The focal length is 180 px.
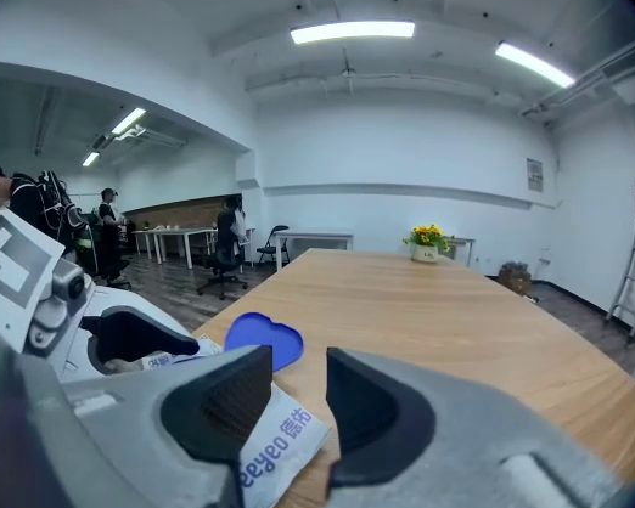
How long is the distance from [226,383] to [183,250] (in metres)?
4.913

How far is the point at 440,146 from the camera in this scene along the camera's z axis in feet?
7.667

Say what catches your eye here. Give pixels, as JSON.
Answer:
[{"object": "pack", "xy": [274, 455]}]

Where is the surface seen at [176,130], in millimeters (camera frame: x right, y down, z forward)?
(-3029, -2751, 2907)

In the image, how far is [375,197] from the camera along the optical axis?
278.6 centimetres

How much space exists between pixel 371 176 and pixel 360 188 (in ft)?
0.833

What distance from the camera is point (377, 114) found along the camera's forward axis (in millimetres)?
2409

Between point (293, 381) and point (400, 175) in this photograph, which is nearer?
point (293, 381)

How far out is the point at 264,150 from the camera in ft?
9.246

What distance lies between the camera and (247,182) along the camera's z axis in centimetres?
289.9

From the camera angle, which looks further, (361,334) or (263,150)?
(263,150)

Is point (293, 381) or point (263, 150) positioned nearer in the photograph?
point (293, 381)

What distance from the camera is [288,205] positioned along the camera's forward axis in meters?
3.058

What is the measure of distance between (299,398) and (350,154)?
3038 mm

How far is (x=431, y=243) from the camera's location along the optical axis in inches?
29.63

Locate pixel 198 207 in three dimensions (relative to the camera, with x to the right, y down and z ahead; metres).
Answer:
(-2.506, -1.009, 3.372)

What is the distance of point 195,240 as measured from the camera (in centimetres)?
348.7

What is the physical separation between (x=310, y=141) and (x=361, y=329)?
3.070 m
